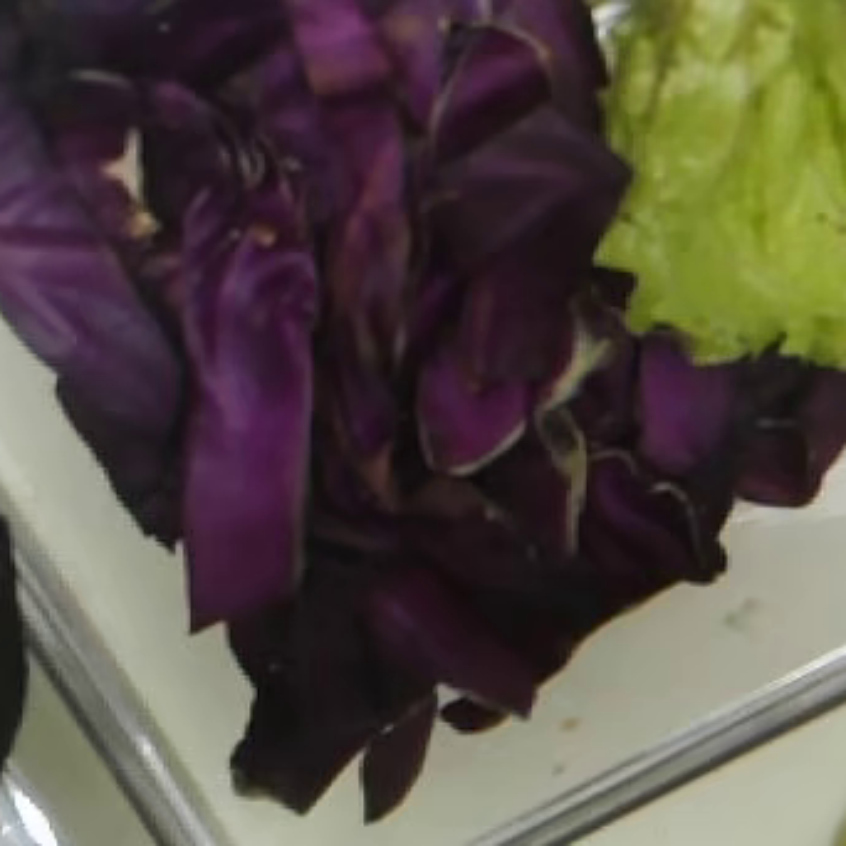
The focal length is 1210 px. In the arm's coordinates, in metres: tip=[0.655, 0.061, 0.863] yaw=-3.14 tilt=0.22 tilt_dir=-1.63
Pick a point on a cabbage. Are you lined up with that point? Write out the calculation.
Cabbage: pixel (352, 394)
Spot straight below the gripper: (474, 461)
Gap right in the picture ≈ -0.016 m
Gap up in the picture ≈ 0.011 m
Picture right, in the arm's axes = (cos(yaw), sin(yaw)) = (cos(-3.14), sin(-3.14)) = (-1.000, -0.002)
Picture up, in the arm's axes = (-sin(yaw), cos(yaw)) = (0.002, -1.000)
Move = gap right × picture right + gap up × picture up = -0.016 × (-1.000, -0.002) + 0.011 × (0.002, -1.000) = (0.016, -0.011) m
Goal = tip + move = (0.655, 0.061) + (0.016, -0.011) = (0.671, 0.050) m
Length of the move = √(0.016² + (-0.011)²) = 0.019 m
Lined up (within 0.02 m)? 0.019 < 0.02, so yes
